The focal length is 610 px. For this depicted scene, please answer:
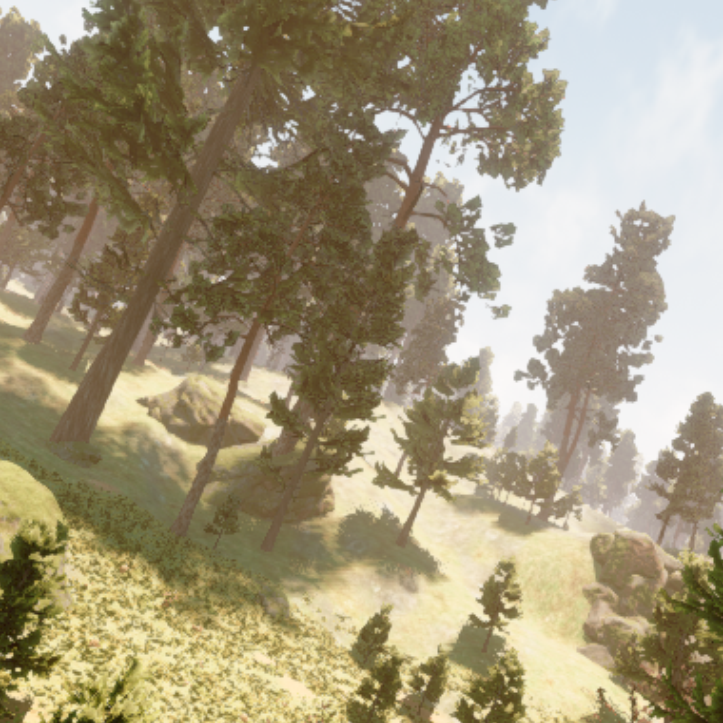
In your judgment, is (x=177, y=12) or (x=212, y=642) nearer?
(x=212, y=642)

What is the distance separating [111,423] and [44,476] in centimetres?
1402

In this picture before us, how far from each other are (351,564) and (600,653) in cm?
2011

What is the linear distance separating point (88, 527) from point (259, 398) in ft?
148

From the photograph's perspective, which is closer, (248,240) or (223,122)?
(248,240)

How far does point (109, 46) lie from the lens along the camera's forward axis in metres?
34.1

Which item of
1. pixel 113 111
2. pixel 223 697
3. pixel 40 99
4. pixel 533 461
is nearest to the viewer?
pixel 223 697

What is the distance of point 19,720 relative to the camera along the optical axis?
61.7 feet

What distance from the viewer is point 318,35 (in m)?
40.6

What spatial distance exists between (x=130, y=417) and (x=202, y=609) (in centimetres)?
2455

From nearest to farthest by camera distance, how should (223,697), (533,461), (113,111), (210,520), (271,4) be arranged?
1. (223,697)
2. (113,111)
3. (271,4)
4. (210,520)
5. (533,461)

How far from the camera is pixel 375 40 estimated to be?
43.2 metres

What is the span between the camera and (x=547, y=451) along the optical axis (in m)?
60.3

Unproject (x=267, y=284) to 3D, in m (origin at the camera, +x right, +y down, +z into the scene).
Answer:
(-6.13, -5.08, 43.40)

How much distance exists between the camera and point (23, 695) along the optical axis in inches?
778

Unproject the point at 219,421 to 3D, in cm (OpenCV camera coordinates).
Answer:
(-847, 388, 3872)

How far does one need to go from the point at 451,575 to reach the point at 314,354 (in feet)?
73.3

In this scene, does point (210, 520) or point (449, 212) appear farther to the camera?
point (449, 212)

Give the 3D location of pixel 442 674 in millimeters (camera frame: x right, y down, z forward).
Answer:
(4276, 16287, 30101)

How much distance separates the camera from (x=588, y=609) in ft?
152

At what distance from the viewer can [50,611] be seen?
691 inches

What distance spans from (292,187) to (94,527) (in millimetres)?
24964

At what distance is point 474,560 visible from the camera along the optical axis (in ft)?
173
